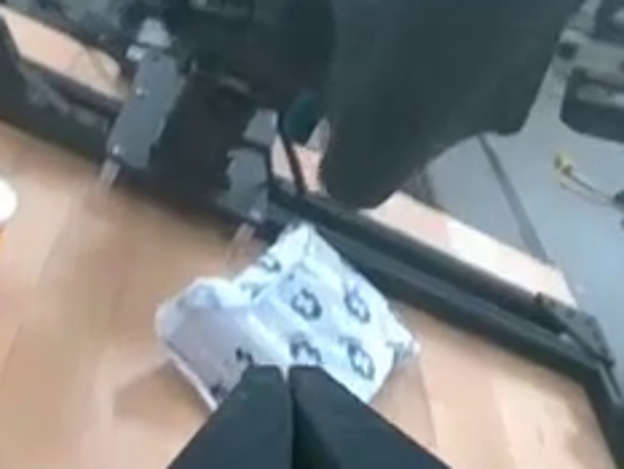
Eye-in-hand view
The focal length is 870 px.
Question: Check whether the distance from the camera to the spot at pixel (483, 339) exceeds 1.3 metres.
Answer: No.

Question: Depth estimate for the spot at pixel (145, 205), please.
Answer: Roughly 0.605 metres.

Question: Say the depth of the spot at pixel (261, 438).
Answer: Roughly 0.084 metres.

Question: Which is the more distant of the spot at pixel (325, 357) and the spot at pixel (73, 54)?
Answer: The spot at pixel (73, 54).

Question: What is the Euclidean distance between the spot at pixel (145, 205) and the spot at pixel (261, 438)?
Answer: Roughly 0.534 metres.

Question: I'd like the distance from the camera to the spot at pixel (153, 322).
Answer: Roughly 0.506 metres.

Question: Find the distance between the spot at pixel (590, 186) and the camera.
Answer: Roughly 4.507 metres.

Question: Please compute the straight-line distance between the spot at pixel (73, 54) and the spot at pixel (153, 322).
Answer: Roughly 0.311 metres.

